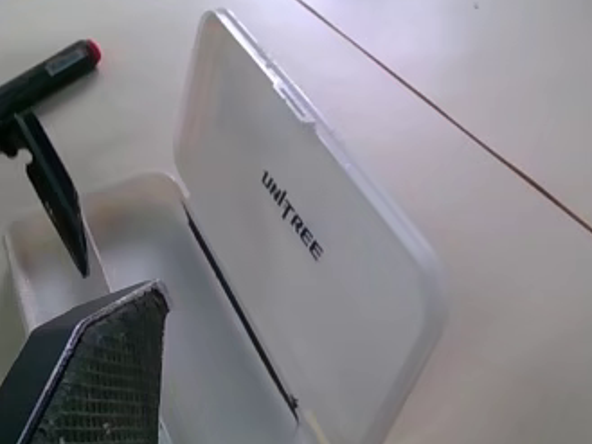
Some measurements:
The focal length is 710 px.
* **real distance the red marker at pixel (44, 74) to pixel (47, 304) (inches):** 7.1
* **closer to viewer pixel (137, 417) vs the red marker at pixel (44, 74):** pixel (137, 417)
* **depth reading for pixel (123, 153) (inches):** 15.4
* **viewer distance to pixel (83, 126) (inches):** 16.1
* **more remote of pixel (468, 51) and pixel (47, 304):** pixel (468, 51)
* **measured depth of pixel (114, 63) (inches):** 17.9
* **3D dist pixel (123, 153) to pixel (137, 417) (inches):** 12.5
